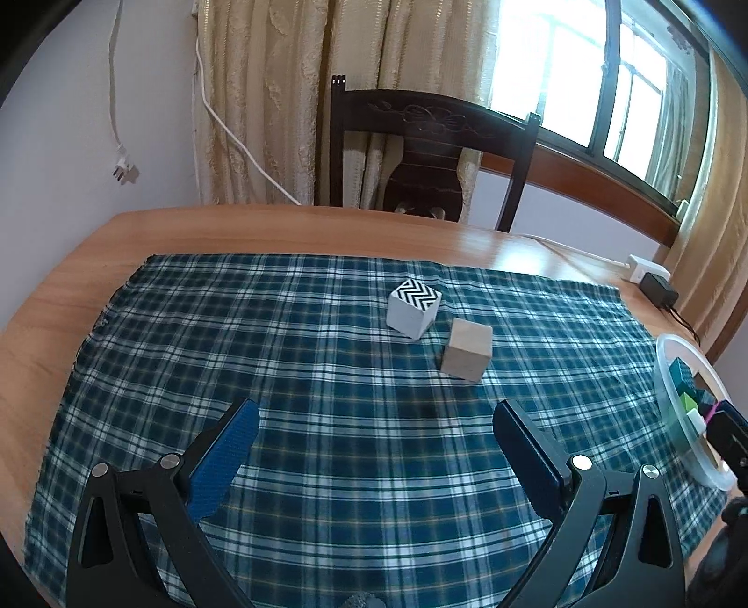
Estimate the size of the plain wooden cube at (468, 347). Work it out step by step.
True size ≈ 4.1 cm
Edge pixels: (460, 379), (476, 323)
Size in pixels = √((476 - 460)² + (379 - 323)²) = 58 px
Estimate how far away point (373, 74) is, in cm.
42.0
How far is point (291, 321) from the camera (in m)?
0.22
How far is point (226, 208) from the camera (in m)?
0.39
